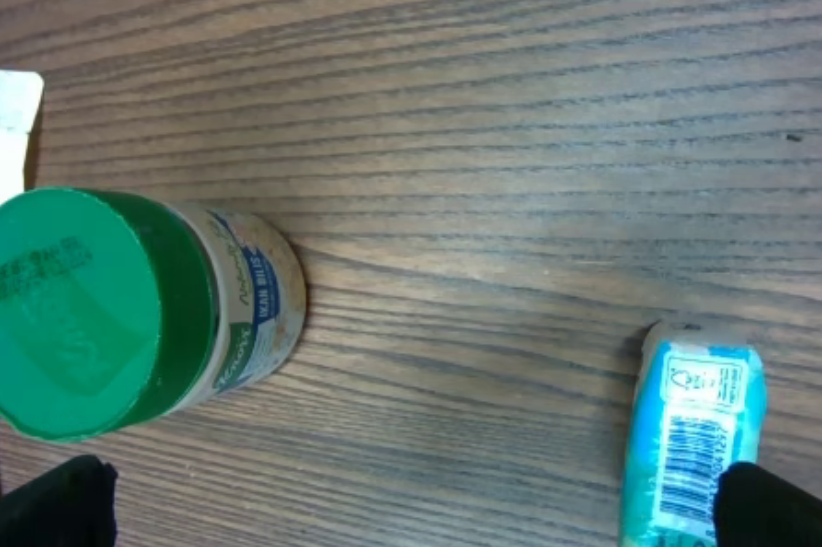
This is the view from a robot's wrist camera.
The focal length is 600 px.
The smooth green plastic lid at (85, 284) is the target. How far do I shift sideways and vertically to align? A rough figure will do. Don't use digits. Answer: left nine centimetres and up one centimetre
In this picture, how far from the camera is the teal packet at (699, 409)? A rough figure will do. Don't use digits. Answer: fourteen centimetres
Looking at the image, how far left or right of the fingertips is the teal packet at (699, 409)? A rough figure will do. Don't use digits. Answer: right seven centimetres
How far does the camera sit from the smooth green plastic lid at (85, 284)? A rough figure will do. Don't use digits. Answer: fifteen centimetres
